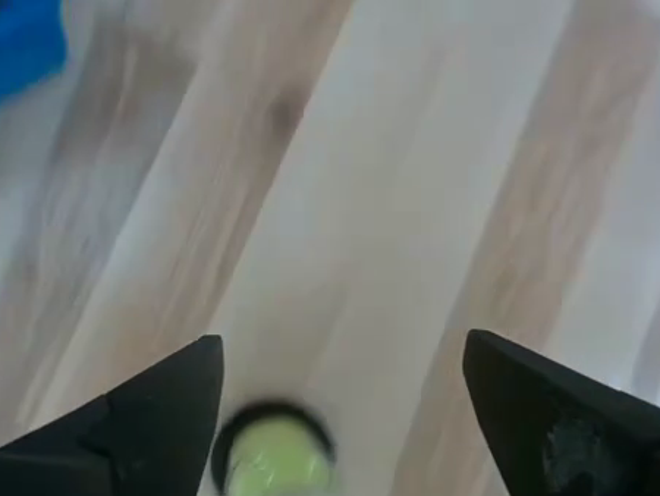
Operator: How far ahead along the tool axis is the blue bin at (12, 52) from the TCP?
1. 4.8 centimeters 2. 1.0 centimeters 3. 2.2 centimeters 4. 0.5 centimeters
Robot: 1
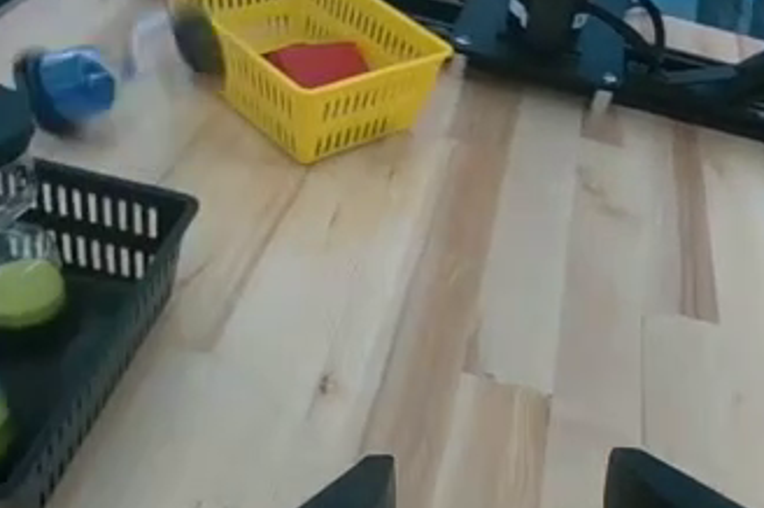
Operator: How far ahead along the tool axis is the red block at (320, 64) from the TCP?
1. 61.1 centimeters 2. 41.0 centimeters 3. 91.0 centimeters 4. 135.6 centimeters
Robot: 2
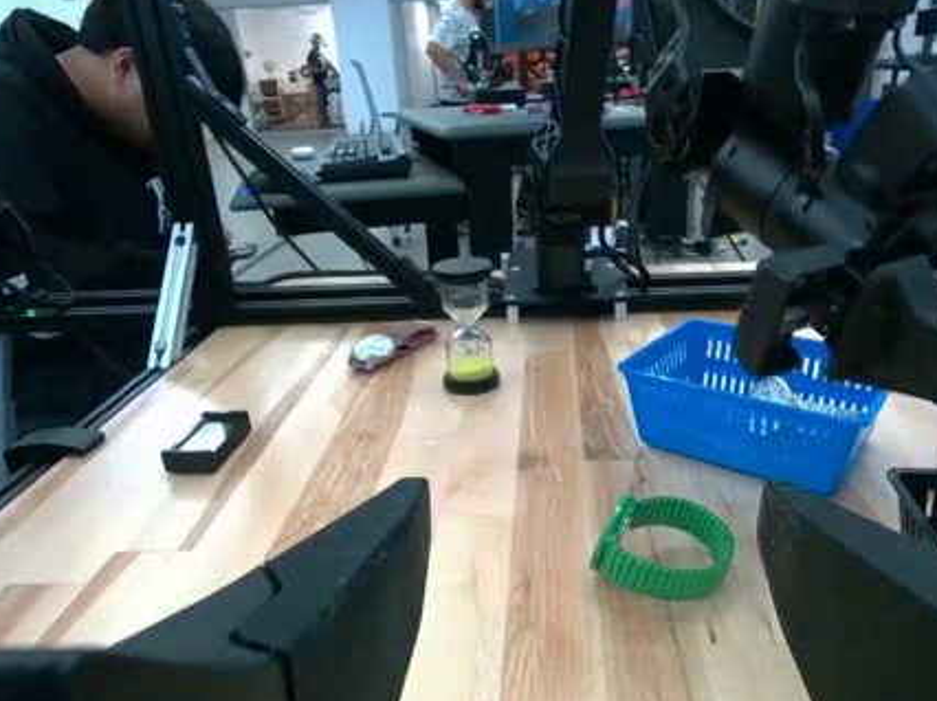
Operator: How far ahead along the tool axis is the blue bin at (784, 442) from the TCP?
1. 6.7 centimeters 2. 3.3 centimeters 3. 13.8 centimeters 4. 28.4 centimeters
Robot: 4
